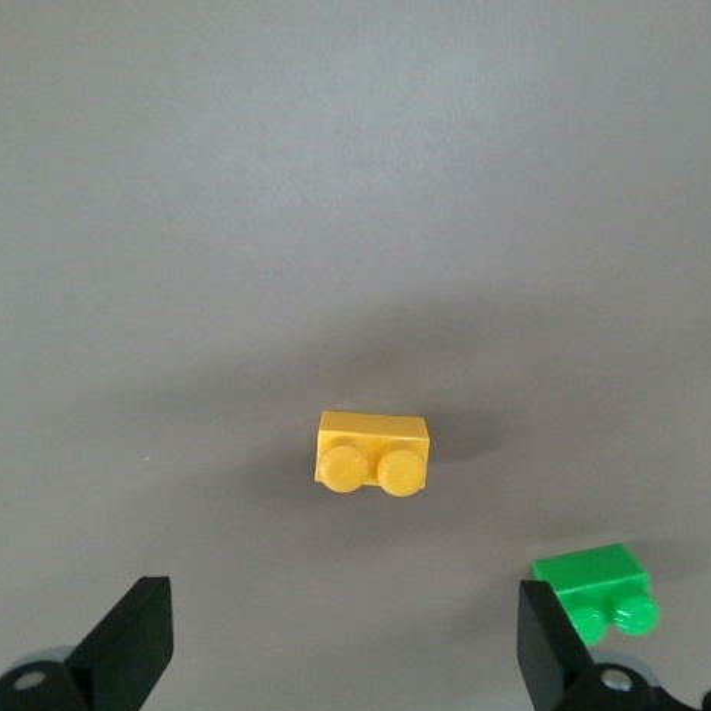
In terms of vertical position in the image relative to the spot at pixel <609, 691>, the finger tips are further up.
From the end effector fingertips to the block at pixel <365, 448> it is 16.1 cm.
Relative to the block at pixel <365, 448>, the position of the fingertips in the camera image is lower.
